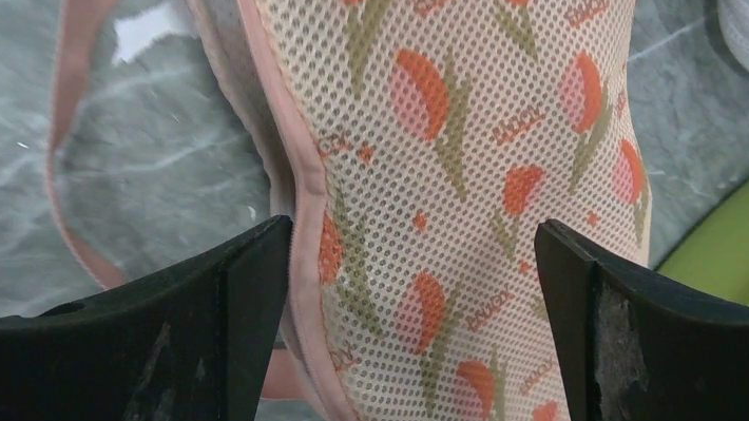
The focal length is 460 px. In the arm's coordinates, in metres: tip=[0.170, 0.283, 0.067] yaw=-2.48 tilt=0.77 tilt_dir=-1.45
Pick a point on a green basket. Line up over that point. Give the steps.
Green basket: at (742, 259)
Where the gripper would land: (410, 227)
Gap right in the image ≈ 0.221 m
Gap up in the image ≈ -0.061 m
Image right, in the arm's axes = (cos(yaw), sin(yaw)) = (cos(-2.48), sin(-2.48)) = (-0.789, -0.614)
Image up, in the arm's axes = (-sin(yaw), cos(yaw)) = (0.614, -0.789)
Move = gap right × image right + gap up × image up = 0.221 × (-0.789, -0.614) + (-0.061) × (0.614, -0.789) = (-0.212, -0.088) m
New position = tip + move = (0.170, 0.283) + (-0.212, -0.088) = (-0.042, 0.195) m
Distance to move = √((-0.212)² + (-0.088)²) = 0.230 m
Lined up already (within 0.02 m)? 0.230 ≥ 0.02, so no
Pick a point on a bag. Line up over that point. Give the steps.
Bag: at (416, 42)
Where the gripper would land: (410, 227)
Gap right in the image ≈ 0.005 m
Gap up in the image ≈ 0.060 m
Image right, in the arm's axes = (cos(yaw), sin(yaw)) = (cos(-2.48), sin(-2.48)) = (-0.789, -0.614)
Image up, in the arm's axes = (-sin(yaw), cos(yaw)) = (0.614, -0.789)
Move = gap right × image right + gap up × image up = 0.005 × (-0.789, -0.614) + 0.060 × (0.614, -0.789) = (0.033, -0.050) m
New position = tip + move = (0.170, 0.283) + (0.033, -0.050) = (0.203, 0.233) m
Distance to move = √(0.033² + (-0.050)²) = 0.060 m
Lined up already (within 0.02 m)? 0.060 ≥ 0.02, so no
